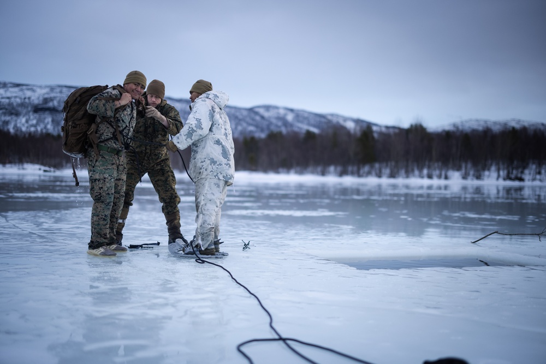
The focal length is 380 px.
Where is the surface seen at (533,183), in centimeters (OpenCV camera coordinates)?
(3637, 23, 5247)

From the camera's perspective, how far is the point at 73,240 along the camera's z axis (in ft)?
17.2

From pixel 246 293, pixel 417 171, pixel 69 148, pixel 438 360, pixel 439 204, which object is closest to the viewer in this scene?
pixel 438 360

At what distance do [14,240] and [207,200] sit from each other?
2943mm

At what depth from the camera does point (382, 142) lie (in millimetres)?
73500

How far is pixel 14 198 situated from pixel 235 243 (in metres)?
10.2

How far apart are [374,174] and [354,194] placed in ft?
161

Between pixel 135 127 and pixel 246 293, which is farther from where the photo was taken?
pixel 135 127

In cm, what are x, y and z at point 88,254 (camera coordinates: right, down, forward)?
(-212, 82, 430)

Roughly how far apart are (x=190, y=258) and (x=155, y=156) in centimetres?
134

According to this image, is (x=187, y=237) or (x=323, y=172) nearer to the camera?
(x=187, y=237)

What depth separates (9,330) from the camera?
2.18m

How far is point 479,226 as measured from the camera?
803 cm

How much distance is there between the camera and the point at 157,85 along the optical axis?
14.9 feet

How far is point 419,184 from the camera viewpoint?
42781 millimetres

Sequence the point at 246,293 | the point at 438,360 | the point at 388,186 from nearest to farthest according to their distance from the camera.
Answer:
the point at 438,360
the point at 246,293
the point at 388,186

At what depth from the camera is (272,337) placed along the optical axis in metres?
2.16

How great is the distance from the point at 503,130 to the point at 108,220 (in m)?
81.9

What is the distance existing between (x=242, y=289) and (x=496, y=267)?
2.96 m

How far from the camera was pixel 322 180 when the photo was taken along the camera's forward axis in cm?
5169

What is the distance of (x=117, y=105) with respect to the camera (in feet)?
13.1

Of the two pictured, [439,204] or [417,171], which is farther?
[417,171]

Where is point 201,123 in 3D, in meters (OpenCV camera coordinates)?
(-0.78, -0.64, 4.11)
